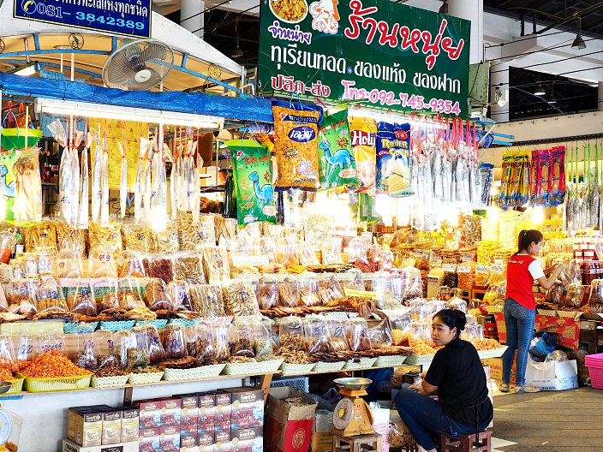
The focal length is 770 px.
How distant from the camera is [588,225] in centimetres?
904

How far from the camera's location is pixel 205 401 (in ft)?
17.7

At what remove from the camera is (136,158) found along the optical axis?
259 inches

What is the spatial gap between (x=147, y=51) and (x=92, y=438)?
2720mm

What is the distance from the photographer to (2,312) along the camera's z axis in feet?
18.1

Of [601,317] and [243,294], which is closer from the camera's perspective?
[243,294]

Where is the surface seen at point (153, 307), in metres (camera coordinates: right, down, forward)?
(-1.16, 0.64, 6.05)

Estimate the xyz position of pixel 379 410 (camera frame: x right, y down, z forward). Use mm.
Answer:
(578, 1374, 5735)

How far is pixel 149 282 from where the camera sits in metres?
6.24

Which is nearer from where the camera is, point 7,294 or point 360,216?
point 7,294

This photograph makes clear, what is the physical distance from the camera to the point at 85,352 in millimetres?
5302

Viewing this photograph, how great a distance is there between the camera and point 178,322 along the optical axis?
5898 mm

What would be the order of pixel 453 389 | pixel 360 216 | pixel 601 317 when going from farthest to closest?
pixel 601 317, pixel 360 216, pixel 453 389

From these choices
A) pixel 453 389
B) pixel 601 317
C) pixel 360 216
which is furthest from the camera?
pixel 601 317

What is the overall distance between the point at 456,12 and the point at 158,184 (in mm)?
7370

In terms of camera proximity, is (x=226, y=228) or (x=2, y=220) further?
(x=226, y=228)

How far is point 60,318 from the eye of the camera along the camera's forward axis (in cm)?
558

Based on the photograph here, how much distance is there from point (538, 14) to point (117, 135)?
1553 centimetres

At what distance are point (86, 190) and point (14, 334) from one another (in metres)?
1.12

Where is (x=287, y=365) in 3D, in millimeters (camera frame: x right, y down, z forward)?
(-105, 1045, 5753)

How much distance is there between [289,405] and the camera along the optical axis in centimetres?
560

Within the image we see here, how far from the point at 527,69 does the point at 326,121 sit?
18.7m

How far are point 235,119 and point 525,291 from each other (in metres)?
3.68
